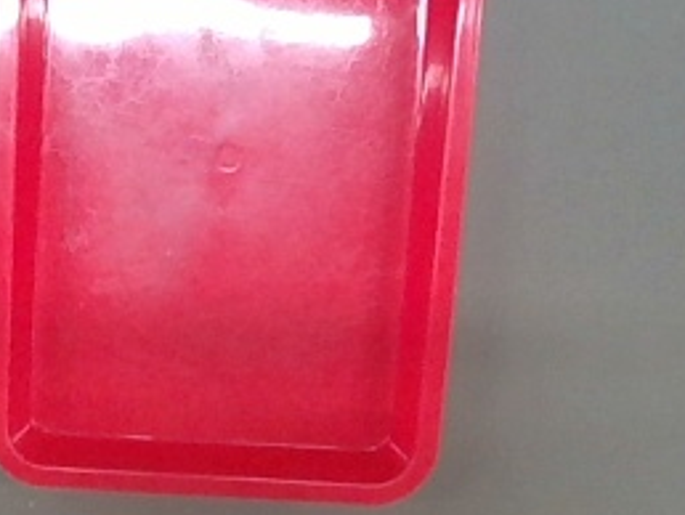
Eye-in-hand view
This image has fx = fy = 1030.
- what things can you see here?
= just a shiny plastic tray lying on a plain grey surface.
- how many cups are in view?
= there are no cups in view.
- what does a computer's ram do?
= it temporarily holds the data and programs the computer is using so they can be reached quickly.
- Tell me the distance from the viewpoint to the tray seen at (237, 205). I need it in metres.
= 0.602
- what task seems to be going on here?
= it's hard to say, since nothing is being held or moved in view.
